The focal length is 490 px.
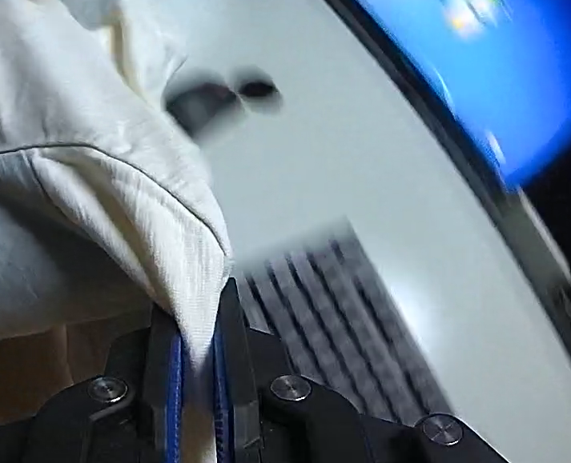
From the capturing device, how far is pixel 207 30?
0.554 metres

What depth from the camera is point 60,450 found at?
0.062m

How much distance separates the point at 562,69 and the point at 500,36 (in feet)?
0.351

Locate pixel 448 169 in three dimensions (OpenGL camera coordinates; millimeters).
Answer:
(203, 71, -584)

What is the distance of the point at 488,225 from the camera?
1.836 feet

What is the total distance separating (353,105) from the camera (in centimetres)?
57.7

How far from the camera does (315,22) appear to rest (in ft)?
2.136

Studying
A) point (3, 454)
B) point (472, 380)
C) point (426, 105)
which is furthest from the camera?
point (426, 105)

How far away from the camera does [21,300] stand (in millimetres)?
134

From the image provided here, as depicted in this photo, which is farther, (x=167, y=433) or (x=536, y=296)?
(x=536, y=296)

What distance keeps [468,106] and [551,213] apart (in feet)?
0.659

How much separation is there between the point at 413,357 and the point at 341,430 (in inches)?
14.11

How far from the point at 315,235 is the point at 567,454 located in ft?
1.238

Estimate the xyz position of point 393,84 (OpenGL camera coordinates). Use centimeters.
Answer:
(15.2, 19.4, -64.0)

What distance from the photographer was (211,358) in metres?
0.100

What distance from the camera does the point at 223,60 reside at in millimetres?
535

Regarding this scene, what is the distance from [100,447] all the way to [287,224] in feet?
1.252

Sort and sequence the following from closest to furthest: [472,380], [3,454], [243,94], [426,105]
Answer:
[3,454] < [472,380] < [243,94] < [426,105]

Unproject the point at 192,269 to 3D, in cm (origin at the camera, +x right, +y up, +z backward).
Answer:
(-2.0, -0.9, -10.8)

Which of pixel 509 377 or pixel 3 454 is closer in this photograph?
pixel 3 454

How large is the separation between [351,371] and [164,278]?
0.308 metres

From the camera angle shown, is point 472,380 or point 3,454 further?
point 472,380

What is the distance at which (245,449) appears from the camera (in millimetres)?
76
